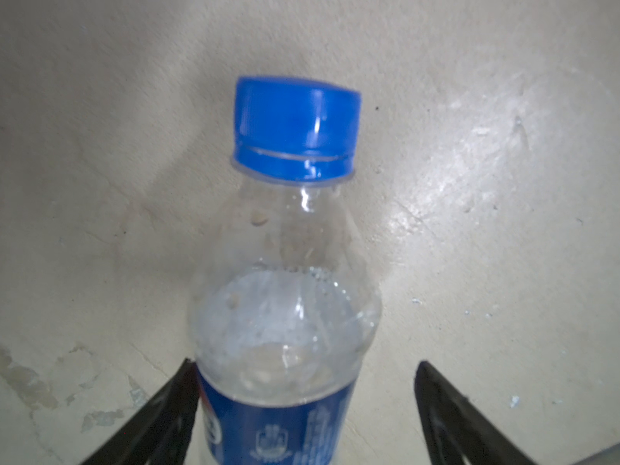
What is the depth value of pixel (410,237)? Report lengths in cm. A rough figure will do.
11 centimeters.
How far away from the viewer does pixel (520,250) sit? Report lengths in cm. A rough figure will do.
11 centimeters.
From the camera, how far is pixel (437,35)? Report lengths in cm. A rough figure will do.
8 centimeters.
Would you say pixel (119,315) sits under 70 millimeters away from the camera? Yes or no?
No.
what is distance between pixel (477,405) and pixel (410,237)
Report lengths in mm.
115 millimeters.
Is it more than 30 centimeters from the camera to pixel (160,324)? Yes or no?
No.
